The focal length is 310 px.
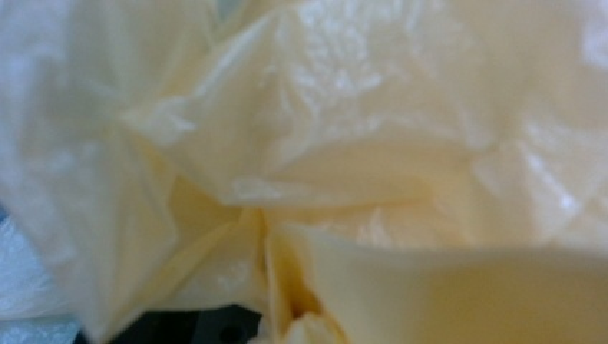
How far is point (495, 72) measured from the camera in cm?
13.7

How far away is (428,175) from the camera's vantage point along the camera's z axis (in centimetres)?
12.3

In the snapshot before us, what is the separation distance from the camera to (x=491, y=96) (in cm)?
13.5

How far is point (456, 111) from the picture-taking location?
13.4cm

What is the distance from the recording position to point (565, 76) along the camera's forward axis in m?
0.12

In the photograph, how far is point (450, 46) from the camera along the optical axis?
0.15m

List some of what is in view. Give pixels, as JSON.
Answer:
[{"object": "crumpled yellow bag", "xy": [344, 144]}]

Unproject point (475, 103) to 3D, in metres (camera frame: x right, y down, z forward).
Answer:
(0.074, -0.029, 0.134)

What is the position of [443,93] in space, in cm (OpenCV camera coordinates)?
(6.3, -3.5, 13.8)

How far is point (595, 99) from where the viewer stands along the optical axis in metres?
0.12

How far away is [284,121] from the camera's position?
0.435 ft
